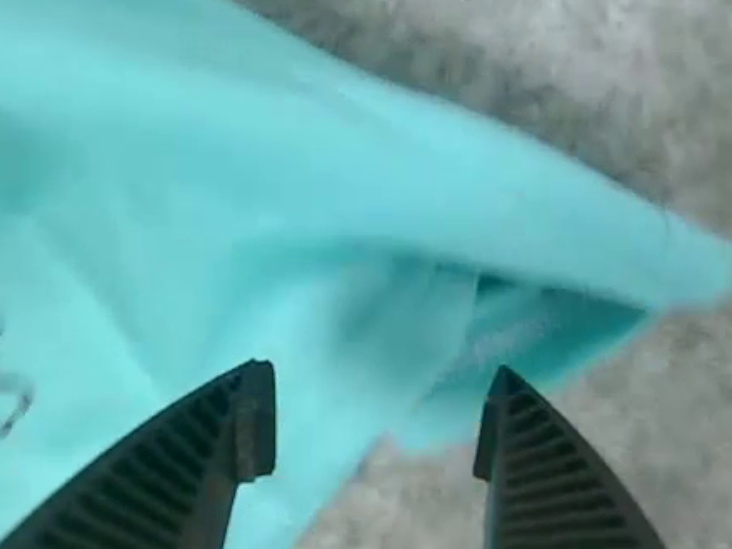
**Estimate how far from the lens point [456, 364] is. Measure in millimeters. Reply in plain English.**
Looking through the camera, point [456, 364] is about 158 mm away.

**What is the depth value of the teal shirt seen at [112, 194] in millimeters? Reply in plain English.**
The estimated depth of the teal shirt seen at [112, 194] from the camera is 144 mm.

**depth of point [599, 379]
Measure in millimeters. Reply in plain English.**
The distance between the lens and point [599, 379] is 173 mm.

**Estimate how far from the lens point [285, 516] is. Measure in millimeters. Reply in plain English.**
Point [285, 516] has a depth from the camera of 180 mm.

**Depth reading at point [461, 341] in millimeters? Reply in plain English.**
Along the camera's viewing axis, point [461, 341] is 157 mm out.

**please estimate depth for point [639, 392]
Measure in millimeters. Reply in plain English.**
From where the picture was taken, point [639, 392] is about 175 mm away.

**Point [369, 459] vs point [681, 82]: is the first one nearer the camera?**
No.

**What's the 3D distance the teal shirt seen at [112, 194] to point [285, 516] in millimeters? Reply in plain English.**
The direct distance between the teal shirt seen at [112, 194] and point [285, 516] works out to 87 mm.

